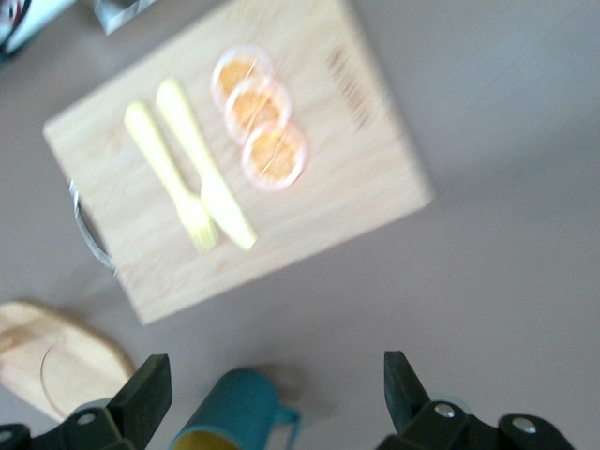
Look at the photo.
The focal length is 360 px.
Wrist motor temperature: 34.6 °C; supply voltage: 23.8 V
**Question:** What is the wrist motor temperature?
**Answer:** The wrist motor temperature is 34.6 °C.

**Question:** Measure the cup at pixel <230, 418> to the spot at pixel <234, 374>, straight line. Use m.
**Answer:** 0.078

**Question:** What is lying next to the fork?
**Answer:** A pale yellow knife is lying next to the fork on the wooden board.

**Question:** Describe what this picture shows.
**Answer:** A robot gripper's camera looks down at a grey surface holding a wooden board with yellow cutlery and orange slices on it, with a blue mug and another wooden item nearby.

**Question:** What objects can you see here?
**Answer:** There is a wooden cutting board, a pale yellow fork and knife, three orange slices, a blue mug, another wooden item and a black gripper.

